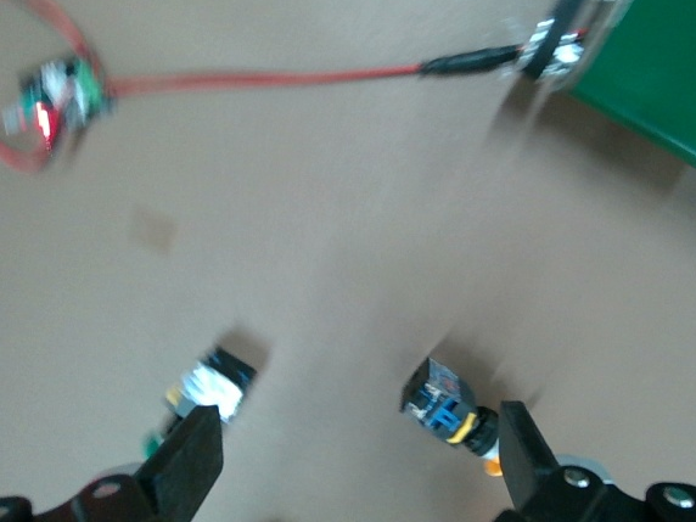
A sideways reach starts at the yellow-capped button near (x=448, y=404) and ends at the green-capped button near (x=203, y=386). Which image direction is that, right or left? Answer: Left.
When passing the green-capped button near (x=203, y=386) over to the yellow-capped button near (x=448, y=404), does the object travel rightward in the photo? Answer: Yes.
